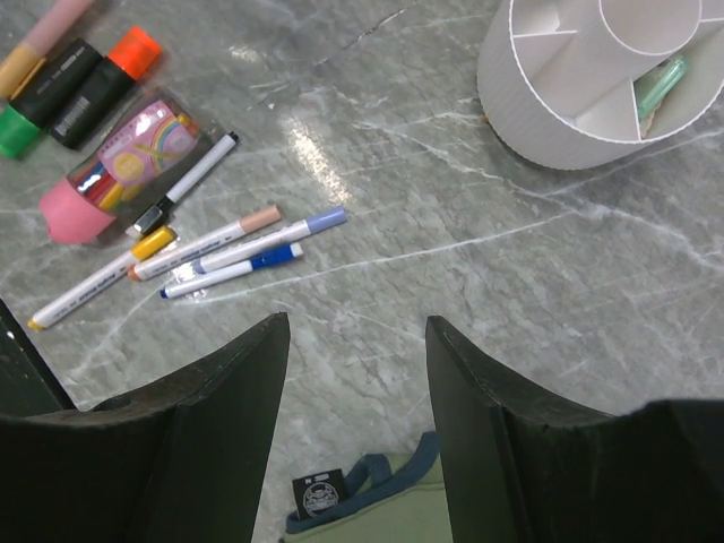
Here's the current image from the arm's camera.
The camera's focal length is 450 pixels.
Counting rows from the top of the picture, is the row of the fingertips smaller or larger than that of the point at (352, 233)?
The row number is larger for the fingertips.
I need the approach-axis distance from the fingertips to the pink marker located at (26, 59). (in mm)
Approximately 245 mm.
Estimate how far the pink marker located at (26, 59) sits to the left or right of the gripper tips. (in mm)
About 252 mm to the left, I think.
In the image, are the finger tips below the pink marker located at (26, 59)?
Yes.
